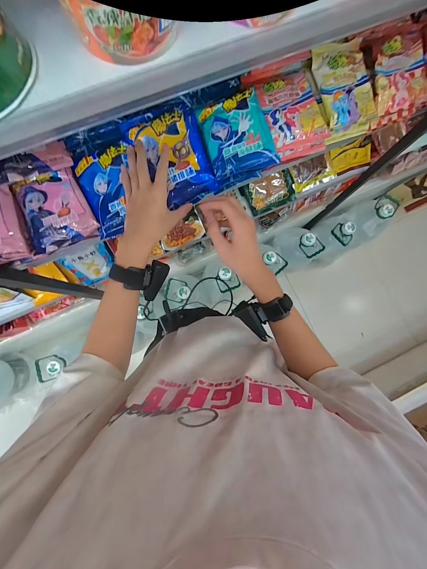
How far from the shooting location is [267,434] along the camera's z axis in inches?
8.43

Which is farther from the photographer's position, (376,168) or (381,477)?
(376,168)

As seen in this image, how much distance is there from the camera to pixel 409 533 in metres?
0.164

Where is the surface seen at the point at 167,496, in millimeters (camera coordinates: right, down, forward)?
(-33, 151, 172)

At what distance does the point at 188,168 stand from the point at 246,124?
0.470ft

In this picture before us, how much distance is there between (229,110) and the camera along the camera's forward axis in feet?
1.557

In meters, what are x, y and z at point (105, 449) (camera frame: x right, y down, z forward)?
(-0.094, 0.144, 0.211)

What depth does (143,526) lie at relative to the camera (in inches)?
6.22

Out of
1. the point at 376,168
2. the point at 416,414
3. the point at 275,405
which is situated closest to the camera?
the point at 275,405

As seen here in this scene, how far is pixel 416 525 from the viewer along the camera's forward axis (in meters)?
0.170

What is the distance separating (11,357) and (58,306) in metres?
0.610

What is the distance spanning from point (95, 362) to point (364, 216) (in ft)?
4.890

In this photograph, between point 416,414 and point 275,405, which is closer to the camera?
point 275,405

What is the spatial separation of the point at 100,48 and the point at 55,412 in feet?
1.296

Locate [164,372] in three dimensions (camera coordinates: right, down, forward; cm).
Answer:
(-6.4, 11.4, 31.3)

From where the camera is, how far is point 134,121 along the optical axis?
1.497ft

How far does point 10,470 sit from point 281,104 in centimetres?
66.4

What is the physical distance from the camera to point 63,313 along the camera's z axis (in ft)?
3.579

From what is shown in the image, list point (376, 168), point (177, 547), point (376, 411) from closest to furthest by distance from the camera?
1. point (177, 547)
2. point (376, 411)
3. point (376, 168)

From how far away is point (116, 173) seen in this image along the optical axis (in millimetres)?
474

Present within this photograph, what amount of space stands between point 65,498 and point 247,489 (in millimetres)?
133

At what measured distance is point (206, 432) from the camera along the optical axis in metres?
0.220

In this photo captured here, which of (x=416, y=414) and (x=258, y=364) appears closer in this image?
(x=258, y=364)
